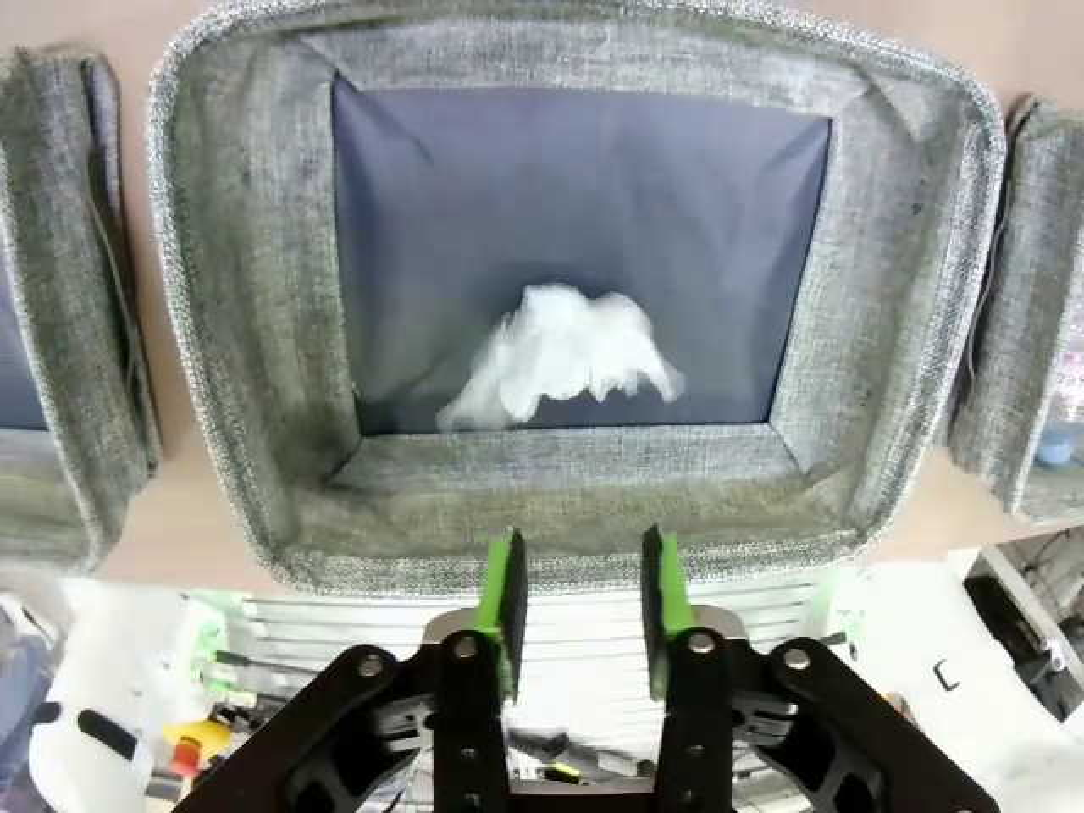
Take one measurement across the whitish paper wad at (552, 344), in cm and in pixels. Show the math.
Real size ≈ 5.4 cm
Edge pixels: (543, 284), (561, 400)
Size in pixels = √((561 - 543)² + (400 - 284)²) = 117 px
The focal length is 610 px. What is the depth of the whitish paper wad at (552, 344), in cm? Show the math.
Distance = focal length · real size / size in pixels = 610 · 5.4 / 117 = 28.2 cm
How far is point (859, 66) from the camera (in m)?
0.183
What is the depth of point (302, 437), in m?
0.265
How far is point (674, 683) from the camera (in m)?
0.096
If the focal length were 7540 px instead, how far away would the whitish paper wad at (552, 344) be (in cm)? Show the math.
Distance = focal length · real size / size in pixels = 7540 · 5.4 / 117 = 348.0 cm
